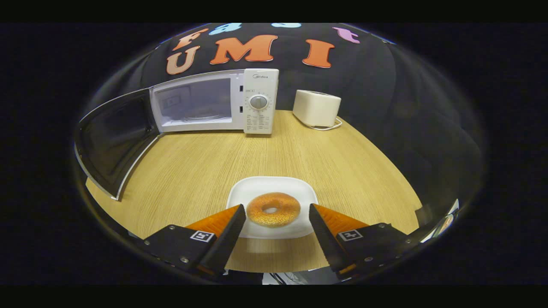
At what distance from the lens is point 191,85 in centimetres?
29.7

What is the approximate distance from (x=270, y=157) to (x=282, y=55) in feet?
2.19

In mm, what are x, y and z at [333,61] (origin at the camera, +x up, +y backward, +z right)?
(625, -538, 305)

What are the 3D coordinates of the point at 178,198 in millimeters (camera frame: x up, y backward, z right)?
(-78, -191, -174)

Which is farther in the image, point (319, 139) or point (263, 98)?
point (319, 139)

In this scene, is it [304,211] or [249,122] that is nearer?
[304,211]

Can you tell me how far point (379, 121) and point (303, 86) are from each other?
23.82 inches

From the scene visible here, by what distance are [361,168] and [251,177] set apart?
25.9 cm

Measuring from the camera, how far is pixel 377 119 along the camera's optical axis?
0.76m

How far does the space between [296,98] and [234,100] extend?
331mm

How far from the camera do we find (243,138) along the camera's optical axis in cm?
37.6

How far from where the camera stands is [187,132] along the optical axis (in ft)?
1.24

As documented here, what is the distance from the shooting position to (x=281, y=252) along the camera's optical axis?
0.458 ft

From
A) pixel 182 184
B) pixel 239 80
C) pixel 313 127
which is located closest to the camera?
pixel 182 184

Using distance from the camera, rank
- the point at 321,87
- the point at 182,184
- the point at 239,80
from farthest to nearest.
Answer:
the point at 321,87 → the point at 239,80 → the point at 182,184

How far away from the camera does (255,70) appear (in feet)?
0.80

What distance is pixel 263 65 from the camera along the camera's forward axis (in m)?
0.58

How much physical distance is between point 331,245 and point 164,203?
10.26 inches

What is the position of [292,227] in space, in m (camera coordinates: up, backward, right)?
(-0.107, -0.170, 0.020)

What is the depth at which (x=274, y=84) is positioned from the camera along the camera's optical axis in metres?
0.27

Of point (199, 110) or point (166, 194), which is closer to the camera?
point (166, 194)

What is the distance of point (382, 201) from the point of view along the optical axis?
21.6 centimetres

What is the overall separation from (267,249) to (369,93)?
0.98 m
